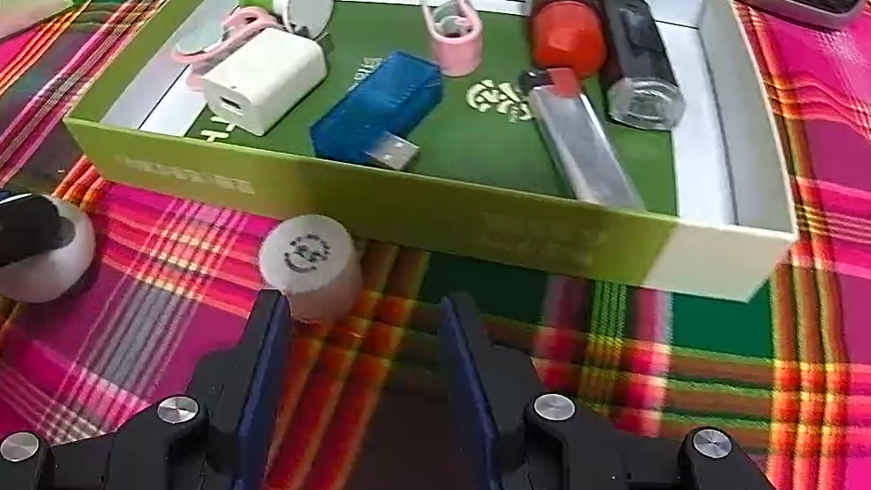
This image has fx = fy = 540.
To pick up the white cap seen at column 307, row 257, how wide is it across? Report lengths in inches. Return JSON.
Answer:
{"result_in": 1.0}
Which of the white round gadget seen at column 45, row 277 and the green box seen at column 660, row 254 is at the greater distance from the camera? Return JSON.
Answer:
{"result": "white round gadget"}
